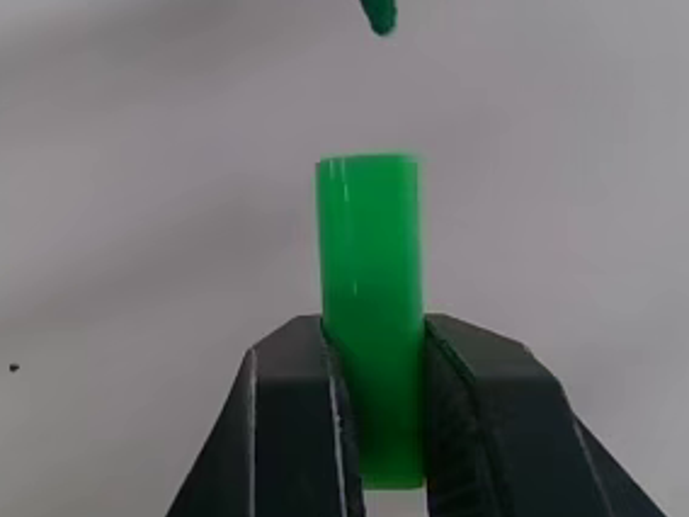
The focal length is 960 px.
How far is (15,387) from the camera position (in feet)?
0.563

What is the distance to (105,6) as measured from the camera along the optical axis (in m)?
0.206

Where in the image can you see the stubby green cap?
[372,292]

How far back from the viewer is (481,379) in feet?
0.256

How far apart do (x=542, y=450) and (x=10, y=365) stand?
0.130m

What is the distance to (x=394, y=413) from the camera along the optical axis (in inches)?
3.67

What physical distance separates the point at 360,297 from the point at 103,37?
0.132m

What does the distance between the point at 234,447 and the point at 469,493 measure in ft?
0.059

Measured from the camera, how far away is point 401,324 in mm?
94

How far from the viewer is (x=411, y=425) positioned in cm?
9.3

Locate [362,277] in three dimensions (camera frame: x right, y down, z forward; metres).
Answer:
(0.002, 0.002, 0.095)

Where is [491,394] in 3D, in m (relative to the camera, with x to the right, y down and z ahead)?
(0.011, 0.011, 0.076)

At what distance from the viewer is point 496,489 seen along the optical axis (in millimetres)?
68

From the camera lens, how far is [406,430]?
93 millimetres
